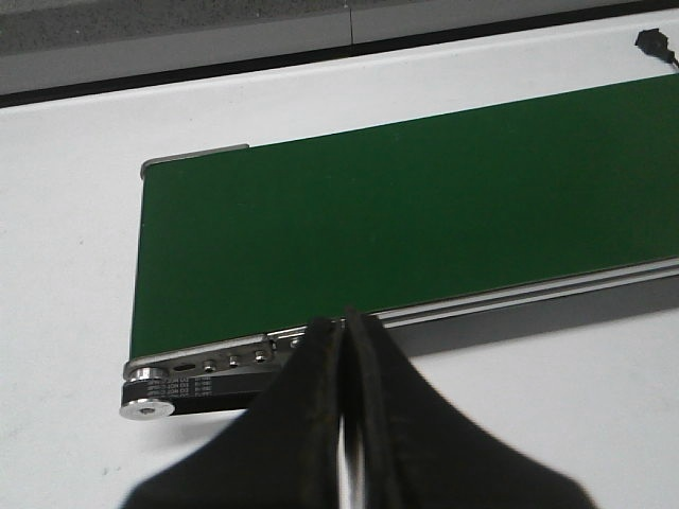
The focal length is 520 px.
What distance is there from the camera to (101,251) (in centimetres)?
42.1

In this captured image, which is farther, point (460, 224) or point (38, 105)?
point (38, 105)

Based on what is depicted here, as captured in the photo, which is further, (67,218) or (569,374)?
(67,218)

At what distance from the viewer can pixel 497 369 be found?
34.2cm

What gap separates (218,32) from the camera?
1.678 feet

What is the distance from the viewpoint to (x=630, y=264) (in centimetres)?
30.3

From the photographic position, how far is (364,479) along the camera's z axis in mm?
82

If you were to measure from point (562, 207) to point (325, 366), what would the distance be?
0.931 ft

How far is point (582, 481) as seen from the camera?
0.991 ft

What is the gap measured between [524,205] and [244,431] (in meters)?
0.30

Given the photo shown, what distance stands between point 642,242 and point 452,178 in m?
0.12

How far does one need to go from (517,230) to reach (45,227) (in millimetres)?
374

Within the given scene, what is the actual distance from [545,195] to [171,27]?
37.5 centimetres

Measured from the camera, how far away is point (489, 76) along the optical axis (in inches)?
20.31

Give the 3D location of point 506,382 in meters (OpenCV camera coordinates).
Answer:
(0.107, 0.096, 0.337)

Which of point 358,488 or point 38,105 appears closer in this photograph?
point 358,488

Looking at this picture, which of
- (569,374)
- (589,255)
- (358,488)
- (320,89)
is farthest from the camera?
(320,89)

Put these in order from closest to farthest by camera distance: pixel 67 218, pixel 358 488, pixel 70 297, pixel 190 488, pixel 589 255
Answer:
pixel 190 488
pixel 358 488
pixel 589 255
pixel 70 297
pixel 67 218

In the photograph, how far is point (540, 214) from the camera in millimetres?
328

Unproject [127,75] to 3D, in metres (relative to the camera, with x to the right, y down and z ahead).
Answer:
(-0.219, -0.162, 0.543)

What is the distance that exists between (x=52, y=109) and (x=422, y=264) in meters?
0.43

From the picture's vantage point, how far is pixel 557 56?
525 mm

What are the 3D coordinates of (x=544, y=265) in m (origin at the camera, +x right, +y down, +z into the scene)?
(0.119, 0.019, 0.306)
